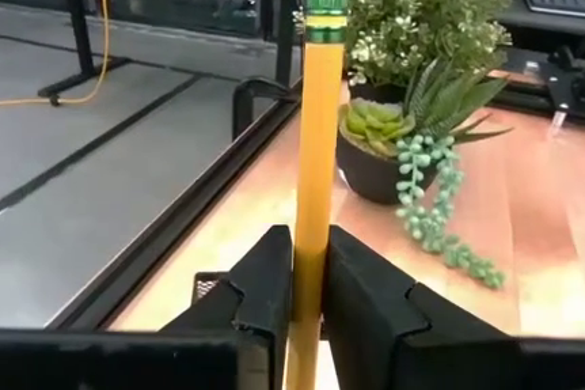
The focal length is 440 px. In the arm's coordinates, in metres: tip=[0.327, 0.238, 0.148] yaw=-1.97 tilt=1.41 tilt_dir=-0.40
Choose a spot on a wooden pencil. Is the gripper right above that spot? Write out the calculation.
Wooden pencil: pixel (316, 95)
Going straight down, the gripper lands at: (305, 244)
Error right in the image ≈ -0.001 m
Error up in the image ≈ -0.007 m (as if seen from straight overhead; perspective puts the point's pixel above the landing spot)
Image right, in the arm's axes = (cos(yaw), sin(yaw)) = (cos(-1.97), sin(-1.97)) = (-0.389, -0.921)
Image up, in the arm's axes = (-sin(yaw), cos(yaw)) = (0.921, -0.389)
Move = error right × image right + error up × image up = -0.001 × (-0.389, -0.921) + (-0.007) × (0.921, -0.389) = (-0.006, 0.004) m
Target = tip + move = (0.327, 0.238) + (-0.006, 0.004) = (0.321, 0.242) m
Distance to move = √((-0.006)² + 0.004²) = 0.007 m
Lined up (within 0.02 m)? 0.007 < 0.02, so yes
